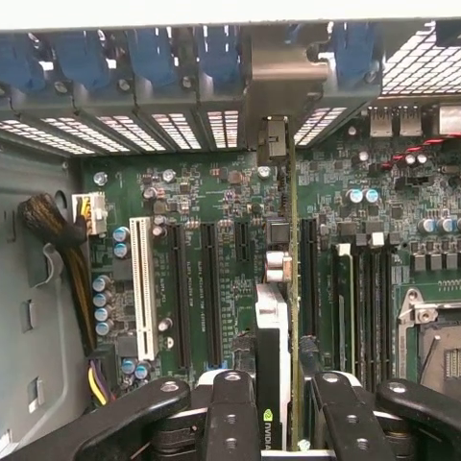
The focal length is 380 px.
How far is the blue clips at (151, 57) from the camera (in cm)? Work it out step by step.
Real size ≈ 1.2 cm
Endpoints: (132, 62), (170, 53)
Apparent size = √((170 - 132)² + (62 - 53)²) = 39 px
Distance from the camera = focal length · real size / apparent size = 380 · 1.2 / 39 = 11.7 cm
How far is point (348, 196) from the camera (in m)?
0.24
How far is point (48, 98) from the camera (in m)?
0.12
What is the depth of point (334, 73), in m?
0.12
